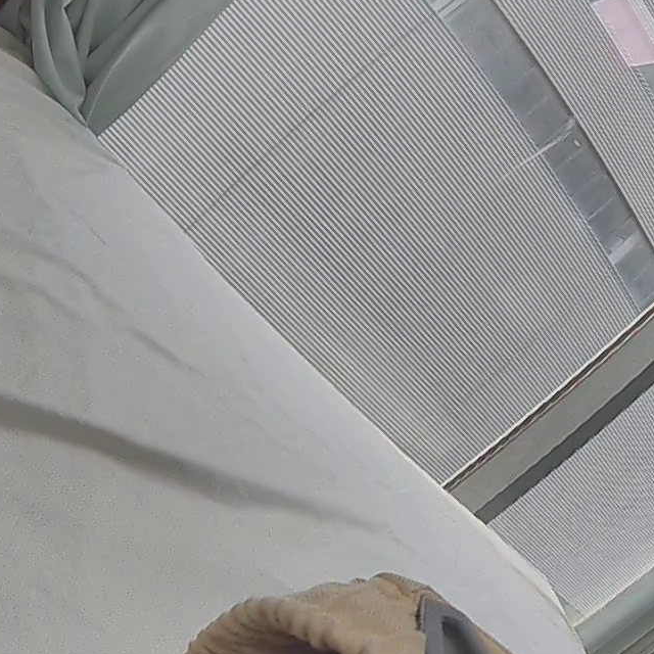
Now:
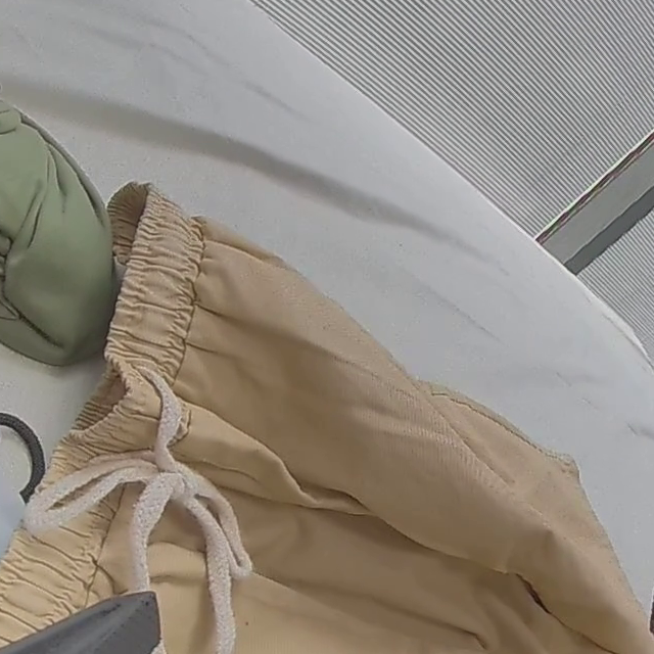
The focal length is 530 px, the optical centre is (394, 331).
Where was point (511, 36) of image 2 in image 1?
[437, 278]
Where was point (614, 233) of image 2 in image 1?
[539, 473]
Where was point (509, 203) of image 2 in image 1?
[423, 445]
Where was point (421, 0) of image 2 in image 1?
[351, 237]
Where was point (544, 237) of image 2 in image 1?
[456, 481]
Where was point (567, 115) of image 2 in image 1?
[489, 358]
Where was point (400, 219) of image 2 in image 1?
[278, 496]
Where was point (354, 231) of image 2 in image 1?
[212, 524]
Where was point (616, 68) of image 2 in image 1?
[540, 313]
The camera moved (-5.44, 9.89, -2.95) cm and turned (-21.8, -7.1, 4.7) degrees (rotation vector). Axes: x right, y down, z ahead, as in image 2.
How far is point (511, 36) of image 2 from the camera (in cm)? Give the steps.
In image 1: (437, 278)
Lens distortion: too large to triangulate
Depth by eye ≈ 115.1 cm
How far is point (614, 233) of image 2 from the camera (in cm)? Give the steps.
In image 1: (539, 473)
Lens distortion: too large to triangulate
Depth by eye ≈ 141.0 cm
